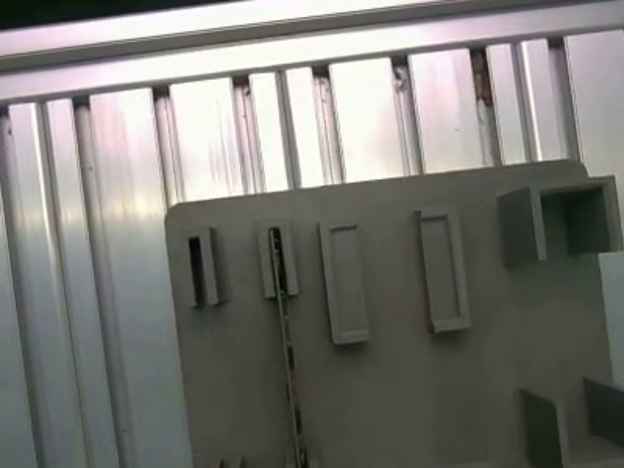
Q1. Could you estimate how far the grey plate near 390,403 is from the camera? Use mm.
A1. Looks like 293 millimeters.

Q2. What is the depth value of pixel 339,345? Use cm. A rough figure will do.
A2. Roughly 29 centimeters.

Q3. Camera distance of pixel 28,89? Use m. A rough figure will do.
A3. The depth is 0.30 meters.

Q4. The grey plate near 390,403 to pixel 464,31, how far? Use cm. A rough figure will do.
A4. Roughly 19 centimeters in a straight line.

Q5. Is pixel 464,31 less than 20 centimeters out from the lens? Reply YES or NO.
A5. NO

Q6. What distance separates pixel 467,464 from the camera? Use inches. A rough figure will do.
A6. Roughly 12 inches from the viewpoint.

